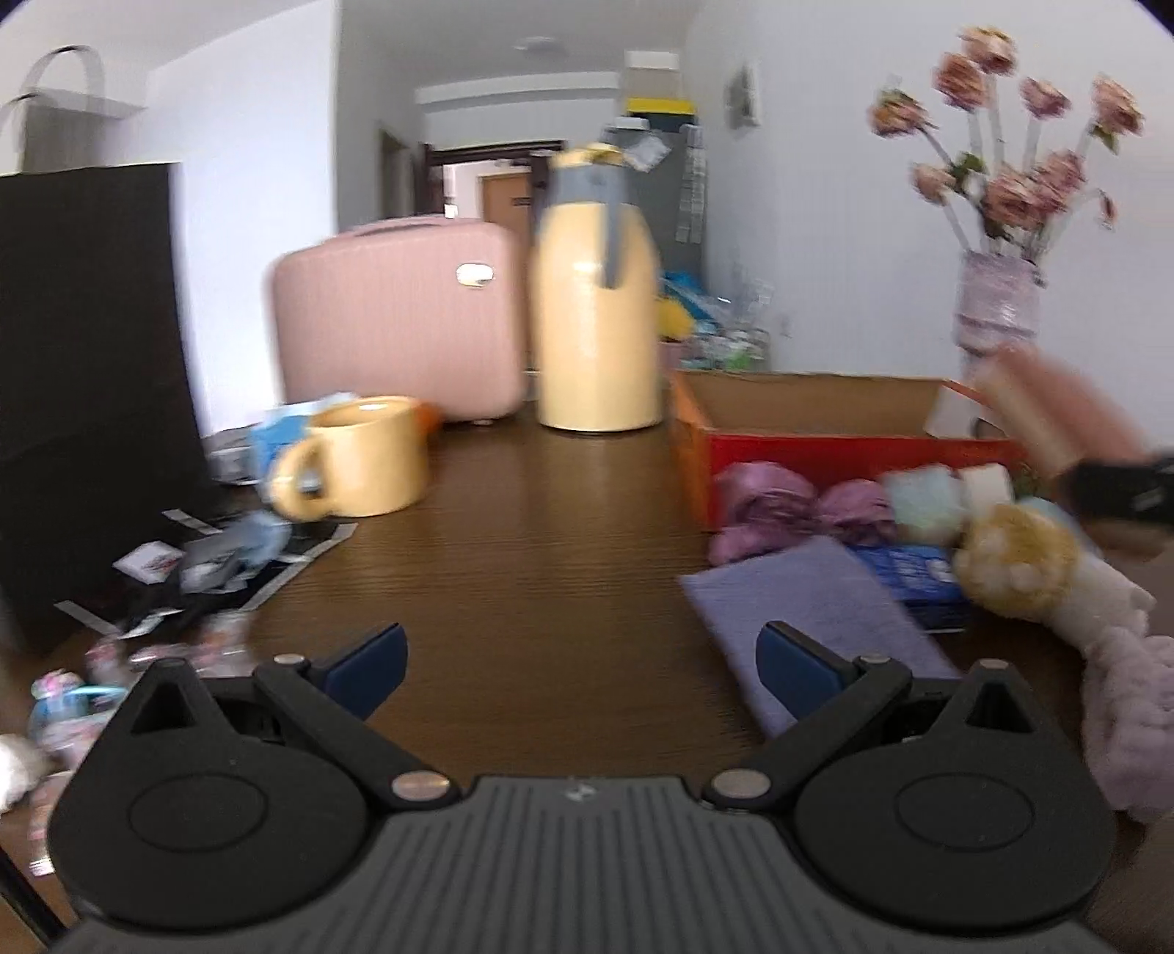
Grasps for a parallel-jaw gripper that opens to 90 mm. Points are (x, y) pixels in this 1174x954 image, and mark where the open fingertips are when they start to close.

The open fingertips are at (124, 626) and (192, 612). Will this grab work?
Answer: No

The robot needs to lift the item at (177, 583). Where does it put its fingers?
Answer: [[148, 582], [212, 570]]

